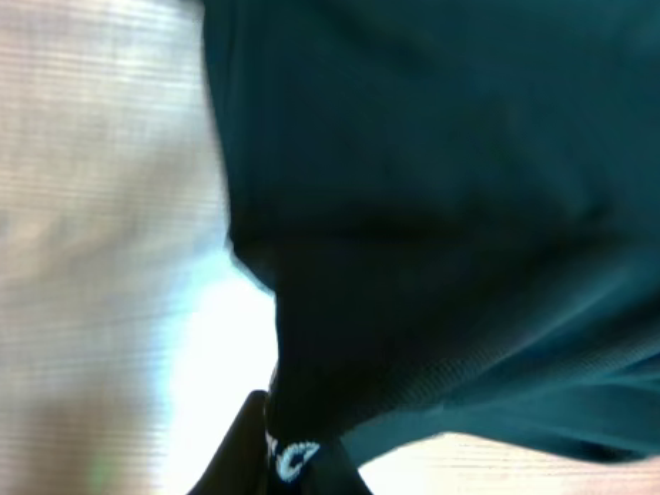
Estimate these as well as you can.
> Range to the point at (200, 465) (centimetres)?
around 27.2 cm
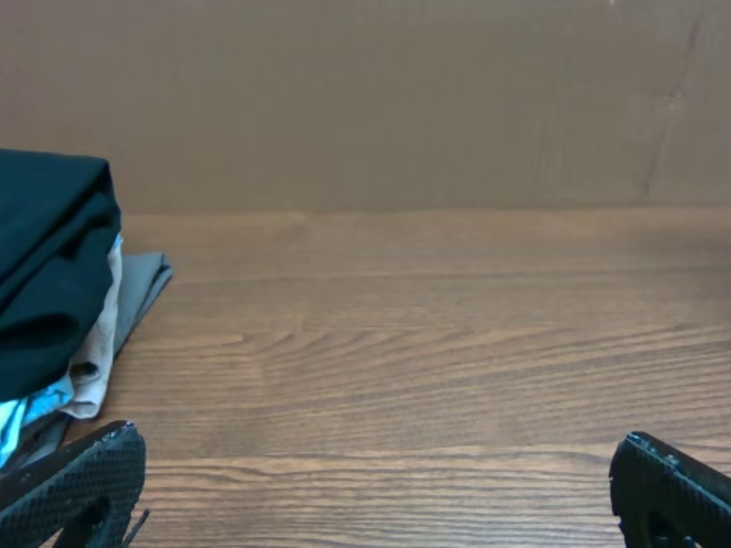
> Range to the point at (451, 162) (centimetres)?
around 58.4 cm
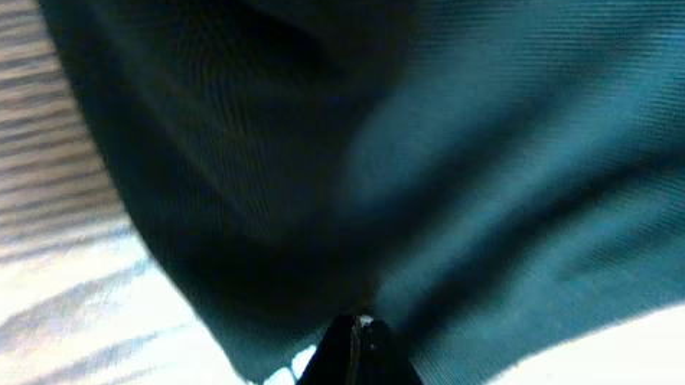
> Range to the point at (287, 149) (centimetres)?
around 8.4 cm
